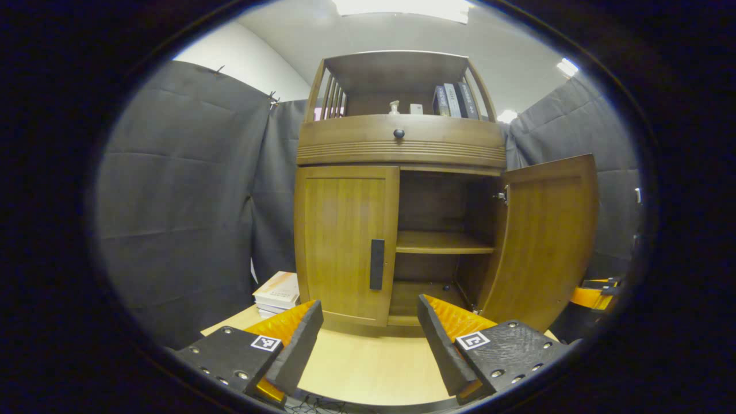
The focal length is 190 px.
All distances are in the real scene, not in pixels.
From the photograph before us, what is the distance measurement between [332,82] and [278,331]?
0.998m

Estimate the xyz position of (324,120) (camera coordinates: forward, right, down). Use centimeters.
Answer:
(52.5, -14.1, -33.0)

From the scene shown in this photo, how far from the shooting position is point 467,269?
672 mm

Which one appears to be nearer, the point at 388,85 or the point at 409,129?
the point at 409,129

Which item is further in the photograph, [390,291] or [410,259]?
[410,259]

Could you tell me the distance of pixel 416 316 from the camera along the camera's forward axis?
0.546m

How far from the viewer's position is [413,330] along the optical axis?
560 mm

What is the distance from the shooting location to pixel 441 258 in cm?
84.4

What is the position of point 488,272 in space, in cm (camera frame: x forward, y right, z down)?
(45.8, 38.3, 22.5)

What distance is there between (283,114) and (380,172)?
123.5 centimetres

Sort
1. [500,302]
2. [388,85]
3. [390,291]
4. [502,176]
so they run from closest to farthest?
[500,302] → [502,176] → [390,291] → [388,85]

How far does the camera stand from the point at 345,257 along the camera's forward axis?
523 millimetres

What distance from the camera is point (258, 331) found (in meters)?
0.079

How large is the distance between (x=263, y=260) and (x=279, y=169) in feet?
2.389

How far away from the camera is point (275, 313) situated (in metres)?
0.579

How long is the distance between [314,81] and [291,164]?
2.380ft

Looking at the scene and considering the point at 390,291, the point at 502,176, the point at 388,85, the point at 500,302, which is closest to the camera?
the point at 500,302

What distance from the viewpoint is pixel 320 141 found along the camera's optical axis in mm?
522

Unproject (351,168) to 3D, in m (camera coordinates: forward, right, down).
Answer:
(0.504, -0.045, -0.130)

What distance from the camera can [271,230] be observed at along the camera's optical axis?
1.114 m

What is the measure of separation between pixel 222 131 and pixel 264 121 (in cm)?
41.0

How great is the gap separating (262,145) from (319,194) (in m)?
1.016

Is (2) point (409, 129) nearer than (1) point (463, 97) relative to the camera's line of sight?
Yes
